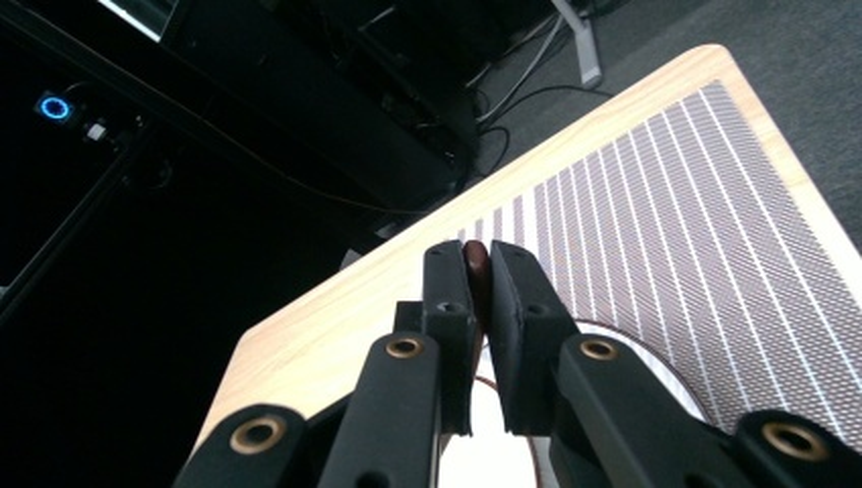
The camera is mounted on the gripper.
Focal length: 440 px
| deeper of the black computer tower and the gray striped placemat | black computer tower |
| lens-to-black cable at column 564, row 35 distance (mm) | 1804 |
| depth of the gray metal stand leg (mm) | 1491 |
